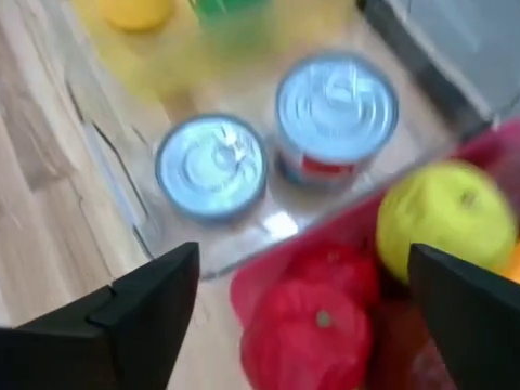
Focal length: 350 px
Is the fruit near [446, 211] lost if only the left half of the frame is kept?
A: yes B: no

A

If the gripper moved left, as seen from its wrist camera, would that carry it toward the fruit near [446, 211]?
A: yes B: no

B

